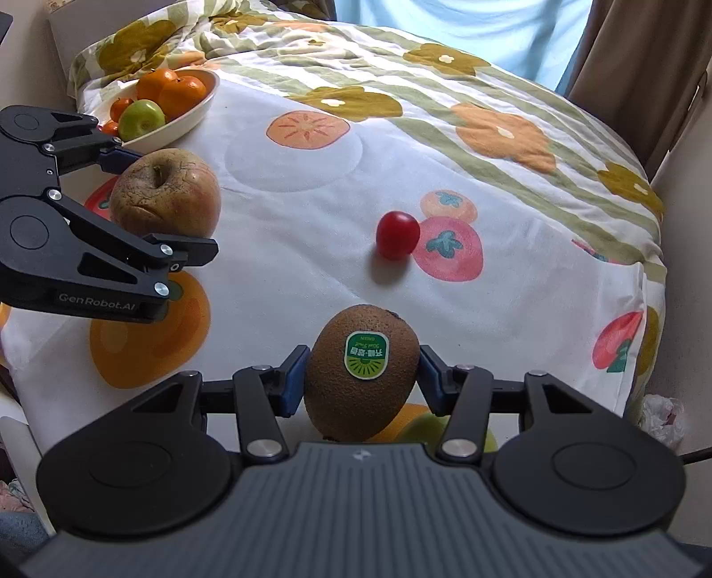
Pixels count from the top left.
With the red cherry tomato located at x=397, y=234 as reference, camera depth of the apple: closer.
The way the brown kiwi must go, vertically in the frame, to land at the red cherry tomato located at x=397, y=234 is up.
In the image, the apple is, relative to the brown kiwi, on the left.
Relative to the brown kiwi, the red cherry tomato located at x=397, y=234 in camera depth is farther.
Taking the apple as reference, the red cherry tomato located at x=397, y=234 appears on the right side in the photo.
